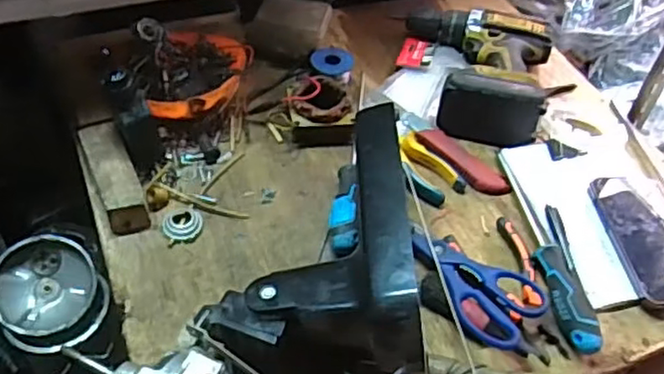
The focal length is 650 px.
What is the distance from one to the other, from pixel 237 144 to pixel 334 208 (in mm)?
150

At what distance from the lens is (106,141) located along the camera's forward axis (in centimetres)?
67.9

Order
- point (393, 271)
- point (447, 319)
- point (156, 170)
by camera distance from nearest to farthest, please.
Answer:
point (393, 271), point (447, 319), point (156, 170)

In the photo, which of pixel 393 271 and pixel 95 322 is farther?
pixel 95 322

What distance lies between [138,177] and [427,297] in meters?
0.310

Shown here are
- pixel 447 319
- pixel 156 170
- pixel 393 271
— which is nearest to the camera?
pixel 393 271

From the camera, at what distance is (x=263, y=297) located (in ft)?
1.736

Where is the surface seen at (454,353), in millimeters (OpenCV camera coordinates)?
(111, 151, 593)

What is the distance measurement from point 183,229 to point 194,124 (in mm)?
153

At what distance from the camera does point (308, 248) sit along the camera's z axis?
662 mm

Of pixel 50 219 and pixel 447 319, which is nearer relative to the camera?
pixel 447 319

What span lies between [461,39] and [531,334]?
432mm

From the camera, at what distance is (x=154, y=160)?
69.7cm

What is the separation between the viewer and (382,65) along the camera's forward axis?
0.862 metres

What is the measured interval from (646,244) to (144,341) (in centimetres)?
50.1

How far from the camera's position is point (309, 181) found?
0.726 meters

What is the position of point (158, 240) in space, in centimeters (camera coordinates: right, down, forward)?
(-17.3, 5.3, 64.8)

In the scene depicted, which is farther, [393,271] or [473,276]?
[473,276]

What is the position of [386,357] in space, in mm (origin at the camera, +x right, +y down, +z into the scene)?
(43, 134, 512)

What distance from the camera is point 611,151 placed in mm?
770

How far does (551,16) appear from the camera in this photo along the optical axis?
105.1cm

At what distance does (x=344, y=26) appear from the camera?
36.25 inches

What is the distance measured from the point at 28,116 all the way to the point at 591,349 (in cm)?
77.4
